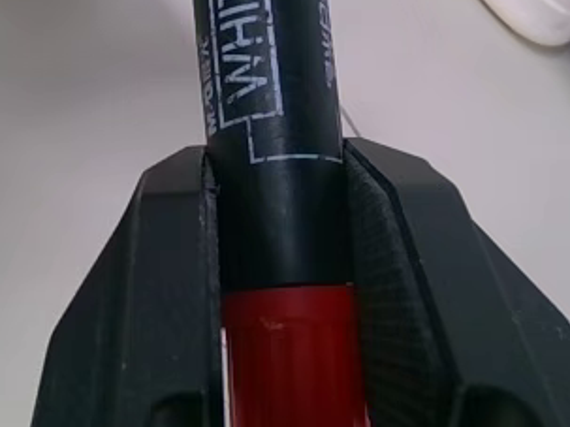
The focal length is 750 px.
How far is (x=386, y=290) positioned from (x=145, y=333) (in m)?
0.025

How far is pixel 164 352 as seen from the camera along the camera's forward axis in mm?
62

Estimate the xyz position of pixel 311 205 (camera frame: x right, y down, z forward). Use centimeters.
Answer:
(0.3, -0.1, 9.1)

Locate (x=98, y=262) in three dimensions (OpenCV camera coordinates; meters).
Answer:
(-0.019, 0.005, 0.074)

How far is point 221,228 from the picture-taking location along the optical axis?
0.303 feet

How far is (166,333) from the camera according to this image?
2.49 inches

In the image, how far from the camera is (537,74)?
37.9cm

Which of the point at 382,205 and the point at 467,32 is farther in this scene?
the point at 467,32

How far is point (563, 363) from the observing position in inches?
2.58

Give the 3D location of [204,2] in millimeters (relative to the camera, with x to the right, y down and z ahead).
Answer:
(-11, -28, 98)

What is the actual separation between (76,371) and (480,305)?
0.114ft

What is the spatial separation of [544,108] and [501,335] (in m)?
0.327

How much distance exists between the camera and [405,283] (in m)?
0.070

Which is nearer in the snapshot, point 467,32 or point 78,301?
point 78,301

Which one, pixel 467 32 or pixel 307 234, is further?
pixel 467 32

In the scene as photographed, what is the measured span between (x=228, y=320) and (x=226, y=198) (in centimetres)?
1.5

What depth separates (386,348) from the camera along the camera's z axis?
0.252ft

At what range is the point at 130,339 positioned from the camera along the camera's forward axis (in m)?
0.063

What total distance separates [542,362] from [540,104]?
1.069 feet

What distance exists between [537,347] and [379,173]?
27 millimetres

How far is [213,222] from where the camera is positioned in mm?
82
